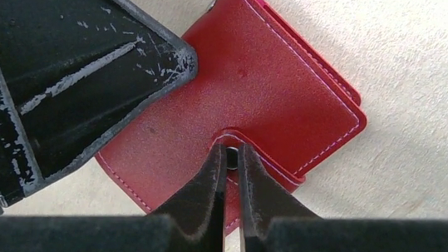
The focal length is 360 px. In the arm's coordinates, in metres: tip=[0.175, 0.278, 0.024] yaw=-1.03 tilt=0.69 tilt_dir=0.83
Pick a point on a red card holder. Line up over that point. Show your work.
Red card holder: at (267, 98)
Where the gripper would land: (243, 137)
Gap right in the image ≈ 0.013 m
Gap up in the image ≈ 0.021 m
Image right, in the arm's axes = (cos(yaw), sin(yaw)) = (cos(-1.03), sin(-1.03)) = (0.515, -0.857)
Image up, in the arm's axes = (-sin(yaw), cos(yaw)) = (0.857, 0.515)
Move = gap right · image right + gap up · image up = 0.013 · (0.515, -0.857) + 0.021 · (0.857, 0.515) = (0.025, 0.000) m
Goal = tip + move = (0.175, 0.278) + (0.025, 0.000) = (0.200, 0.278) m
Distance to move = √(0.025² + 0.000²) = 0.025 m
Lined up before moving (within 0.02 m)? 0.025 ≥ 0.02, so no
